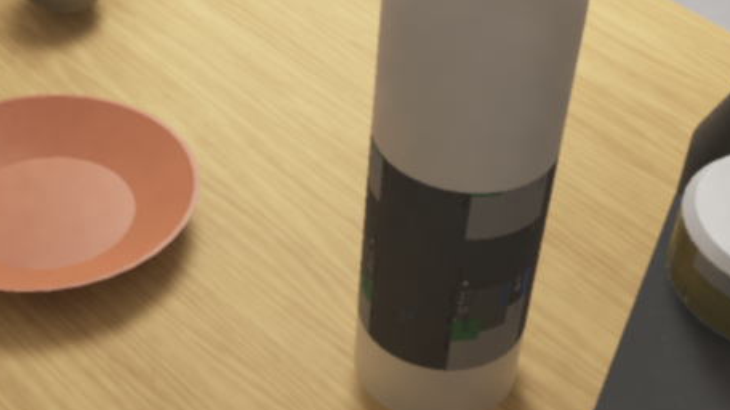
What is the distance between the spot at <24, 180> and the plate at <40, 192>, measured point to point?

Approximately 1.6 cm

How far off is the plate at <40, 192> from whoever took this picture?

Approximately 79.8 cm

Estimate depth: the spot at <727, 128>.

Approximately 54.7 cm

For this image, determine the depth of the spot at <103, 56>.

Approximately 91.3 cm

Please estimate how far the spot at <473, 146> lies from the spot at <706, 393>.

Approximately 15.8 cm

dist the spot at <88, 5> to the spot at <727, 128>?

Approximately 52.6 cm

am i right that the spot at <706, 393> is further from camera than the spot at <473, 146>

No

